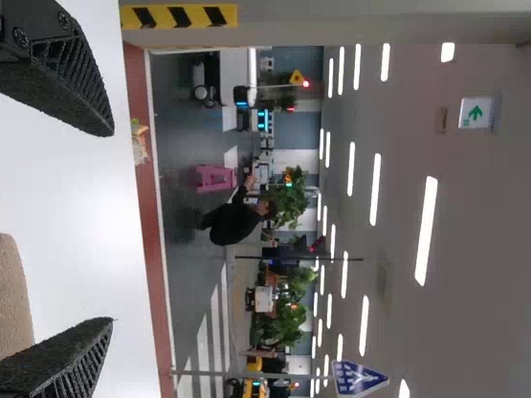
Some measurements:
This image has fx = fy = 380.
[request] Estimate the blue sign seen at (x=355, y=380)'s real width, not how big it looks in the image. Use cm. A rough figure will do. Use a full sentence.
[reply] The width of the blue sign seen at (x=355, y=380) is 49 centimeters.
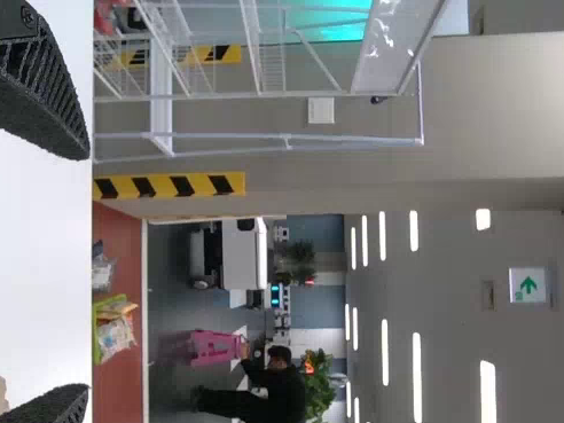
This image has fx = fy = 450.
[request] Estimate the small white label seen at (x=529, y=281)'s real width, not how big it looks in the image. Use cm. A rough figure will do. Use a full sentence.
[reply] The width of the small white label seen at (x=529, y=281) is 24 centimeters.
